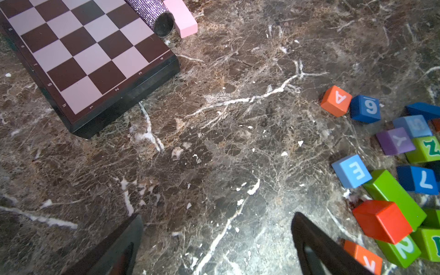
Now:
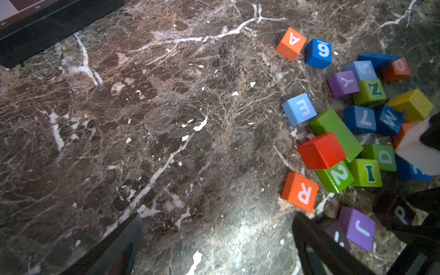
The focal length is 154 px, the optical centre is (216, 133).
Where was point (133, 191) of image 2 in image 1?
[195, 259]
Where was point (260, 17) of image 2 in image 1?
[302, 73]
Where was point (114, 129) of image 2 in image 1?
[176, 194]
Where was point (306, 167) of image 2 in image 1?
[363, 233]
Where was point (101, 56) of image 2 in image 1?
[162, 122]
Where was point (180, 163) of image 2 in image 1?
[237, 229]
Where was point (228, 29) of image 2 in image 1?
[273, 87]
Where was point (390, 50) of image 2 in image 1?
[439, 98]
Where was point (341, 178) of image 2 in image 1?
[406, 250]
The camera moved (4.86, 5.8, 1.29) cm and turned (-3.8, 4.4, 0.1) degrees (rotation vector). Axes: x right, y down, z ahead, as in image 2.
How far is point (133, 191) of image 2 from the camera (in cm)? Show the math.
In image 1: (195, 259)
Lens distortion: small, but non-square pixels can throw off triangulation
Depth by eye ≈ 15.3 cm
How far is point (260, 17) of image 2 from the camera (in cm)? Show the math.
In image 1: (302, 73)
Lens distortion: small, but non-square pixels can throw off triangulation
Depth by eye ≈ 22.8 cm
